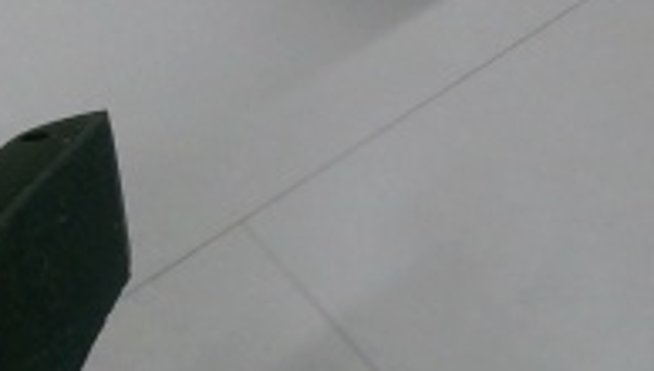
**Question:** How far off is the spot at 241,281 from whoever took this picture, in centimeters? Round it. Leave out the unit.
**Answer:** 16

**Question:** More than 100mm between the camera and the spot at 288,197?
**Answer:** yep

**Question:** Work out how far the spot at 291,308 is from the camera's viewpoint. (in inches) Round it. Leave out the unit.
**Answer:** 6

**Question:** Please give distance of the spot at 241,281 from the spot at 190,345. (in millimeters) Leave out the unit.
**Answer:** 18

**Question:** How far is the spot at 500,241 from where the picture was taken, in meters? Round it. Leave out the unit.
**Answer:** 0.17

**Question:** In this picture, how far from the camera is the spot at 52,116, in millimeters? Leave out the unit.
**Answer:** 181

